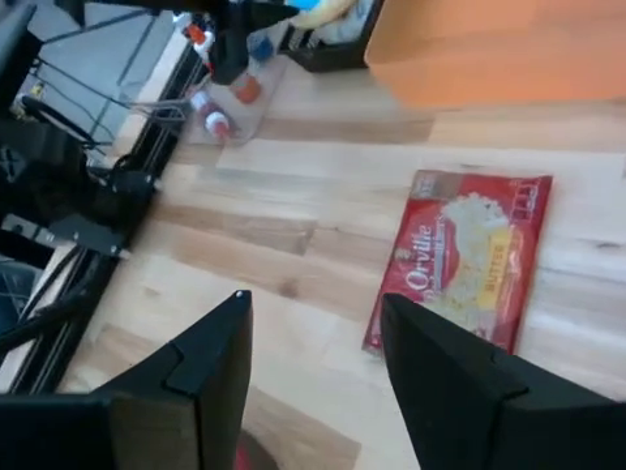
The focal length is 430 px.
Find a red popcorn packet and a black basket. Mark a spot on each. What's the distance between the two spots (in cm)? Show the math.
Red popcorn packet: at (462, 263), depth ≈ 32.0 cm
Black basket: at (322, 58), depth ≈ 47.9 cm
Offset across the image ≈ 23.9 cm
Depth offset = 47.9 - 32.0 = 15.9 cm
Straight-line distance = √(offset across the image² + depth offset²) = √(23.9² + 15.9²) = 28.7 cm
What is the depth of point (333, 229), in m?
0.42
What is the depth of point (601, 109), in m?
0.33
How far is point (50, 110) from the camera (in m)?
1.31
